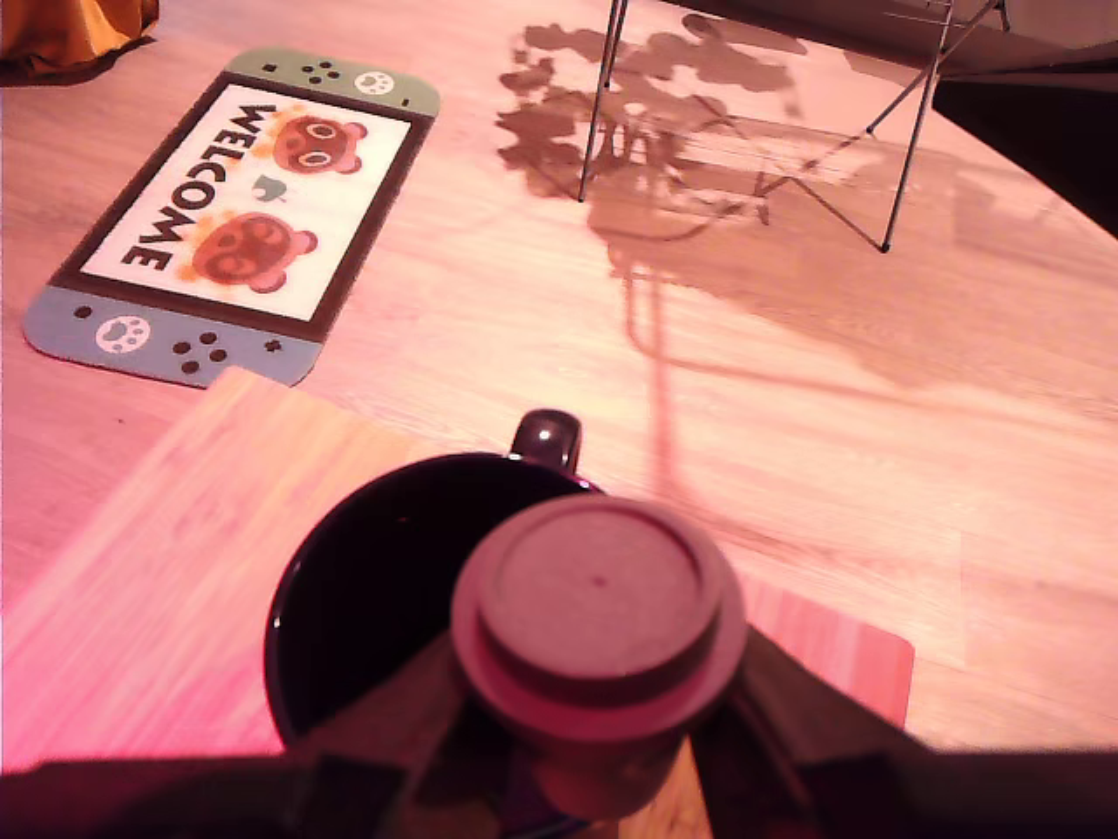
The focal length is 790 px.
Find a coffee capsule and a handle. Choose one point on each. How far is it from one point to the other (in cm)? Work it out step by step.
Coffee capsule: pixel (596, 600), depth: about 8.6 cm
Handle: pixel (549, 437), depth: about 19.5 cm
Gap across the image: about 1.8 cm
Depth gap = 19.5 - 8.6 = 10.9 cm
Distance = sqrt(gap across the image^2 + depth gap^2) = sqrt(1.8^2 + 10.9^2) = 11.0 cm
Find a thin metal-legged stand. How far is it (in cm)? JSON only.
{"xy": [910, 151], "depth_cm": 160.5}
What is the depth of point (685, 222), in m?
1.56
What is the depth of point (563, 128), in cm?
169.9
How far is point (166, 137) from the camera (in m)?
1.53
